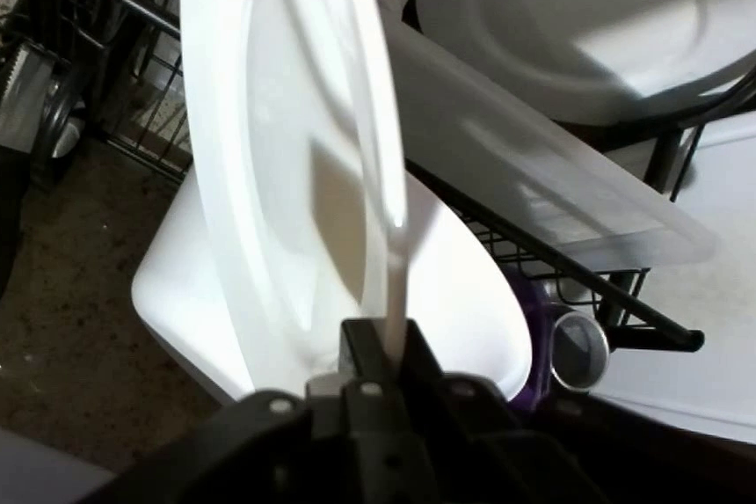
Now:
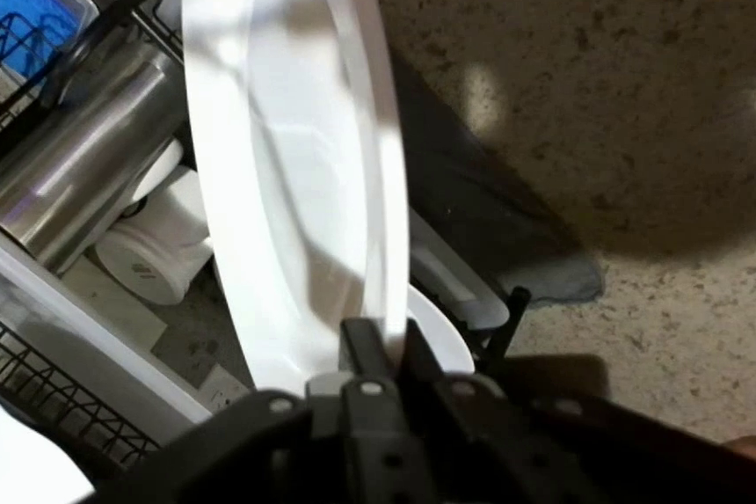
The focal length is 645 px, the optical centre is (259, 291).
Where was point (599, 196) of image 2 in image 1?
out of view
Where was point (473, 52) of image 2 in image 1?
out of view
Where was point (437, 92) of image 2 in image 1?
out of view
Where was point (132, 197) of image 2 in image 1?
out of view
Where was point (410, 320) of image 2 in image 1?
moved
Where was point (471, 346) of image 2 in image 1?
out of view
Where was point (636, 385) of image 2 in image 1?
out of view
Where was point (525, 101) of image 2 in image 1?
out of view
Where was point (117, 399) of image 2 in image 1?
hidden
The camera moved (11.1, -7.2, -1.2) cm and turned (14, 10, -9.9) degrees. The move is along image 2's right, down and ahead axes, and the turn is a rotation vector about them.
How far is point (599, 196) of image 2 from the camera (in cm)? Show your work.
In image 1: out of view, so can't triangulate
Depth by eye ≈ 46.1 cm
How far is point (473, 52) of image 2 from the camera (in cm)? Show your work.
In image 1: out of view, so can't triangulate
Depth by eye ≈ 42.7 cm
